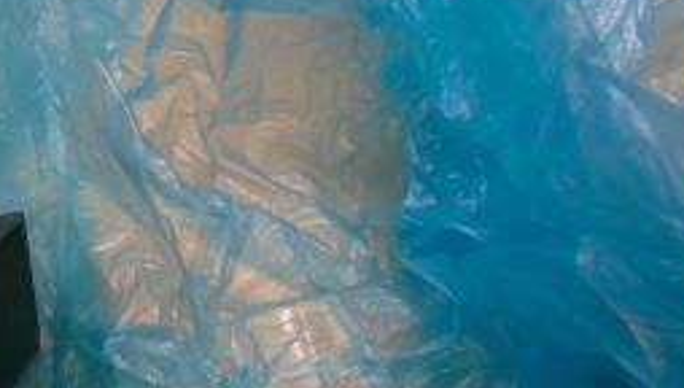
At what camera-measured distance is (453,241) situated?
3.30 inches

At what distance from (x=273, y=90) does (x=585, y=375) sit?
0.267 feet

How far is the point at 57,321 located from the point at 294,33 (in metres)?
0.080

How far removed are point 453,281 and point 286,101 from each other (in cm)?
6.1

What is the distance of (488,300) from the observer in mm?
80

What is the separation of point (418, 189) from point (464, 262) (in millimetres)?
13

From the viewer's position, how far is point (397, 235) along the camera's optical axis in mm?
86

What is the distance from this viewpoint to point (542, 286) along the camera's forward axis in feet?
0.253

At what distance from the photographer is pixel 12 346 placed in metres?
0.077

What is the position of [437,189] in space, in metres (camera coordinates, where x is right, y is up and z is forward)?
(0.014, 0.001, 0.088)

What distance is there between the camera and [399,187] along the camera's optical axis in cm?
9.0

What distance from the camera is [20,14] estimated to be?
126 millimetres

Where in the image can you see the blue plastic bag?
[337, 208]

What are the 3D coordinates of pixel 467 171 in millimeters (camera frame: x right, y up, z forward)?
(18, 3, 87)

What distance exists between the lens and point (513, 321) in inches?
3.06
